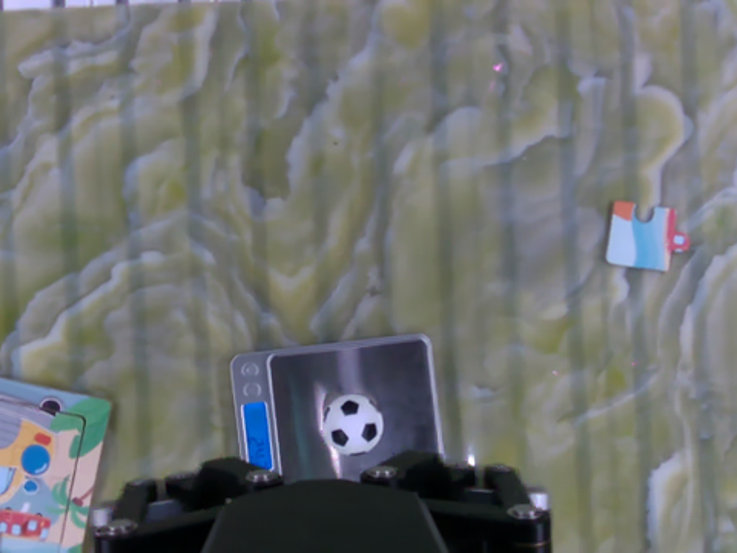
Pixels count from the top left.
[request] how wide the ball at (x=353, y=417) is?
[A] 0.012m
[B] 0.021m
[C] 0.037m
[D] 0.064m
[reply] C
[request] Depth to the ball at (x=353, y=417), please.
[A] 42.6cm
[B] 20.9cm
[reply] A
